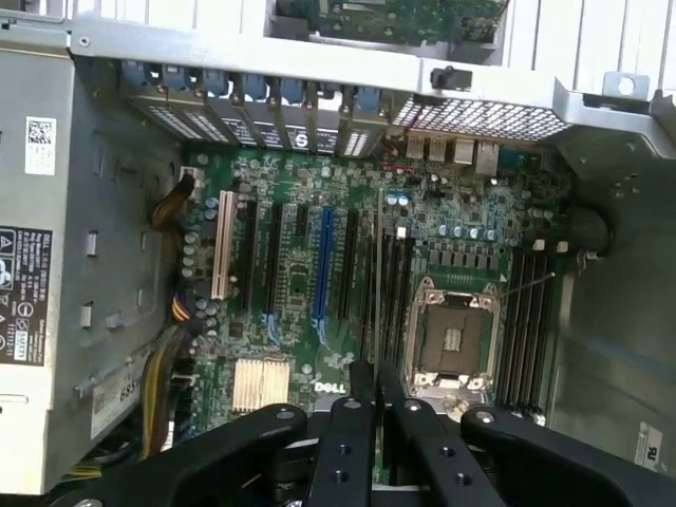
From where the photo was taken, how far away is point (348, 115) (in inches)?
9.31

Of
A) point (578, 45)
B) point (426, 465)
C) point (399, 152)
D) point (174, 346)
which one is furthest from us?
point (578, 45)

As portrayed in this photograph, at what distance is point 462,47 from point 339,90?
170 millimetres

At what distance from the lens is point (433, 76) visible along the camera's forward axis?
196 millimetres

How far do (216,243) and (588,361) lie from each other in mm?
315

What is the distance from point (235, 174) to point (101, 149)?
0.127 m

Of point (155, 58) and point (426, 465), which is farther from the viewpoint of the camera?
point (155, 58)

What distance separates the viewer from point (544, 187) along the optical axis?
0.357m

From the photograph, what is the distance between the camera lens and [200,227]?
1.123 feet

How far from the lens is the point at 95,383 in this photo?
23.7 cm

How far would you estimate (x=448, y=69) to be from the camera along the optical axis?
19.4 cm

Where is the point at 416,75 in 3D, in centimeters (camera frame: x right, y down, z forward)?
(3.8, -8.6, 19.5)

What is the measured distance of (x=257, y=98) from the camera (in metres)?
0.227

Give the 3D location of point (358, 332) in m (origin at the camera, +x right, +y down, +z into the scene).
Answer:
(0.018, 0.063, 0.354)

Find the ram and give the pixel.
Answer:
(376, 275)

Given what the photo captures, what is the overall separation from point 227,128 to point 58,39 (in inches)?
4.57

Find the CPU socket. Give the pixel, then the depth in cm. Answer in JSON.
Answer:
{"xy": [452, 339], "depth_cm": 35.9}

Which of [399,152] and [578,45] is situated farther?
[578,45]

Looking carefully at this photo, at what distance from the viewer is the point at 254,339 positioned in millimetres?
351
